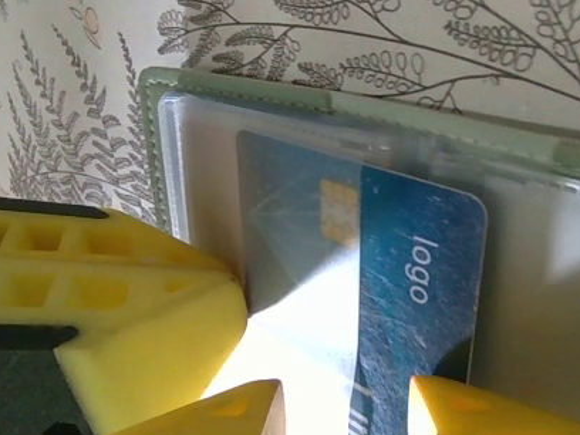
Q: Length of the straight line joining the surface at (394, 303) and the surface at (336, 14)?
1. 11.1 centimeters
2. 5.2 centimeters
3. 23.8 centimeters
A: 2
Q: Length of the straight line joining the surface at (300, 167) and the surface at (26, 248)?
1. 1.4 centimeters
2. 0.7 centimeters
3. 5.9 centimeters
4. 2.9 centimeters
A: 3
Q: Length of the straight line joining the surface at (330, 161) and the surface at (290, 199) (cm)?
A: 1.5 centimeters.
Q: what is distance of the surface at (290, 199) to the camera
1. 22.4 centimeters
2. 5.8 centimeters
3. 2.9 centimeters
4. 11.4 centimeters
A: 4
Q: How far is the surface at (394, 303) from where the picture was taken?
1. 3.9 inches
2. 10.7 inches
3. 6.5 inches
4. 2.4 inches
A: 1
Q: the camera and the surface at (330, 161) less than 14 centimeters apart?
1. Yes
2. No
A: 1
